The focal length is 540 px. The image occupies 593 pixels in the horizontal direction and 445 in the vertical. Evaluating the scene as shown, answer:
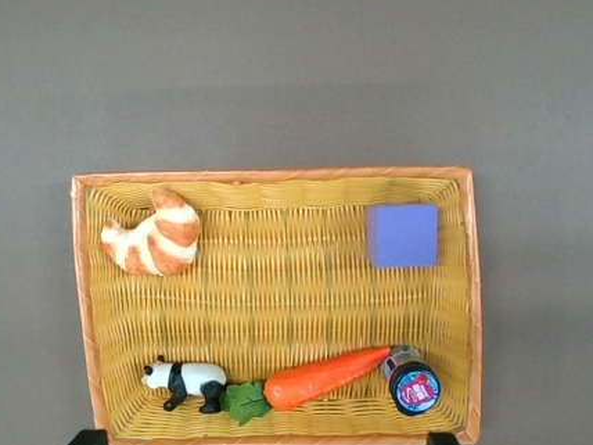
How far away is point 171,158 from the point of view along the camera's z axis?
592 millimetres

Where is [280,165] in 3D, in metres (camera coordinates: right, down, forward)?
(-0.017, -0.061, 0.593)

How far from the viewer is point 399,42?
591mm

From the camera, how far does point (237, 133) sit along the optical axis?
592 mm

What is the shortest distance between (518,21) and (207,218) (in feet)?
1.308

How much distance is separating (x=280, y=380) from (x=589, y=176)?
0.408 m

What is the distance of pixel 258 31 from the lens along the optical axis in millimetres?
589

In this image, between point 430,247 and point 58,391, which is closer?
point 430,247

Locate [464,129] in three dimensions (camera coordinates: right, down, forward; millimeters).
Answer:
(184, -101, 593)

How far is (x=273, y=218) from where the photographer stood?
59.0 cm

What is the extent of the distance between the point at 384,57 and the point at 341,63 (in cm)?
4.7

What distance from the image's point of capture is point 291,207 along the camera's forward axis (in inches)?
23.04

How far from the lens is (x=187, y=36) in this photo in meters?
0.589

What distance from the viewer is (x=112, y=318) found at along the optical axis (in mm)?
565

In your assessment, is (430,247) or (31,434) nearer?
(430,247)

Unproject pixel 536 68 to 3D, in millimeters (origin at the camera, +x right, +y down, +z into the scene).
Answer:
(262, -167, 592)

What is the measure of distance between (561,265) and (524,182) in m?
0.104

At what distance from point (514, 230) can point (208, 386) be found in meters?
0.377

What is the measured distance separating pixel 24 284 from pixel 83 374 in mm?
120

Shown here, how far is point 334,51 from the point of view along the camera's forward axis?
0.590 meters
